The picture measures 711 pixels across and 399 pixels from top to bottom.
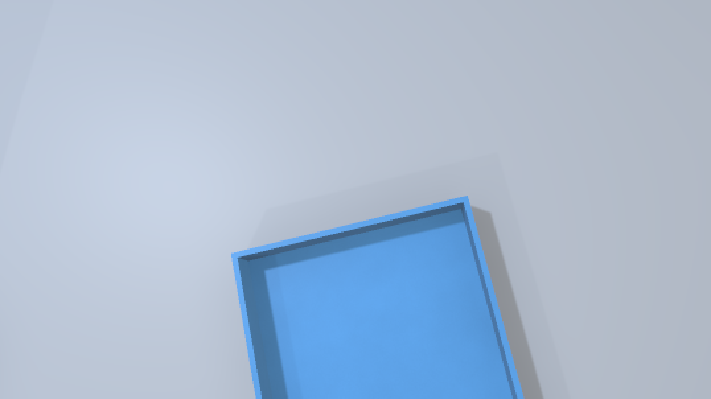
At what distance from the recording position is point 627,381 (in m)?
0.294

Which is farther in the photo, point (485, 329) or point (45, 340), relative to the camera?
point (45, 340)

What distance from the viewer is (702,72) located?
327 mm

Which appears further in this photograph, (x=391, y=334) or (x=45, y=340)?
(x=45, y=340)

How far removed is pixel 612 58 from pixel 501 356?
0.204 meters

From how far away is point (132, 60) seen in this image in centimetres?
37.9

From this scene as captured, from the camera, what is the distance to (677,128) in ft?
1.054

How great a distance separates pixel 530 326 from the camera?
12.09 inches

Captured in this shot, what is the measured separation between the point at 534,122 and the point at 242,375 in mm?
243

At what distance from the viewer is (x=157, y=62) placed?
37.7cm

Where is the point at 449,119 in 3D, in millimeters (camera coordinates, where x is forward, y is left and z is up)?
(341, -62, 52)

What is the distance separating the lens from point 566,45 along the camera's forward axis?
342 millimetres

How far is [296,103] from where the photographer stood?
0.357 metres

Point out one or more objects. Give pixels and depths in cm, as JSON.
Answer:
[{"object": "tray", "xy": [381, 336], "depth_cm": 31.4}]

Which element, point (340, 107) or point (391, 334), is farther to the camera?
point (340, 107)

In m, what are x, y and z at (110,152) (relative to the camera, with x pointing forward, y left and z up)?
(0.366, 0.167, 0.032)

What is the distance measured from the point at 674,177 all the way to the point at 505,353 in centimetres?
15.3

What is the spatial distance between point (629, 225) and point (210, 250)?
0.861 feet
